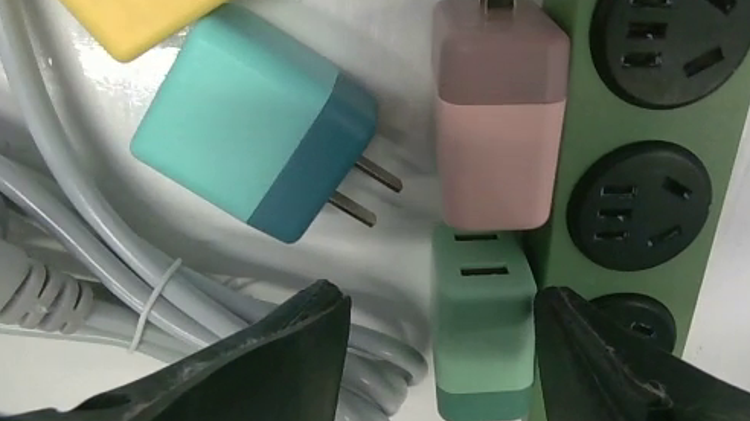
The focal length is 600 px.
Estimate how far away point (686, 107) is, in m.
0.14
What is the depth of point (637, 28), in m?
0.13
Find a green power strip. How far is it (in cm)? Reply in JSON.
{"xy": [659, 90], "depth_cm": 13.6}
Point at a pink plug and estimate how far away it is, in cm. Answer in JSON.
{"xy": [500, 51], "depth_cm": 11.8}
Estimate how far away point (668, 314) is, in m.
0.17
